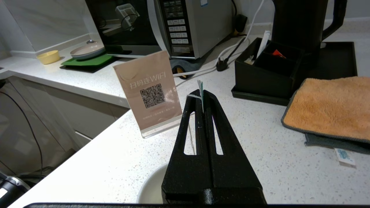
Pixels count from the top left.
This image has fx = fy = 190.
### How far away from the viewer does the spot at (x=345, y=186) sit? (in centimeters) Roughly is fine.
24 cm from the camera.

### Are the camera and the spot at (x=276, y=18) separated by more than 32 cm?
yes

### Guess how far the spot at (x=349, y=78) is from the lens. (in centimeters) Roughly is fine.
The camera is 37 cm from the spot at (x=349, y=78).

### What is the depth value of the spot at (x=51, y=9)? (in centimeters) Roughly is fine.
Looks like 117 cm.

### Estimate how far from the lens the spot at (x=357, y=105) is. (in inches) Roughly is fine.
Roughly 12 in.

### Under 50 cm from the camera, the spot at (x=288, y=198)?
yes

